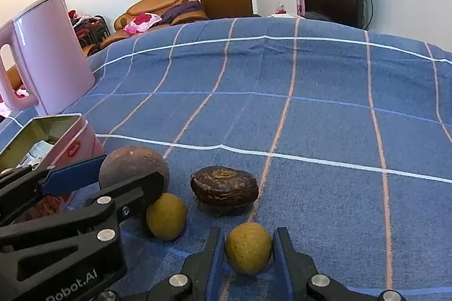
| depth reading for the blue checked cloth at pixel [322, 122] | 8.1 inches. |
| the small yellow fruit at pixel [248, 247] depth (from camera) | 4.5 inches. |
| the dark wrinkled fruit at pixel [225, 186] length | 1.6 inches. |
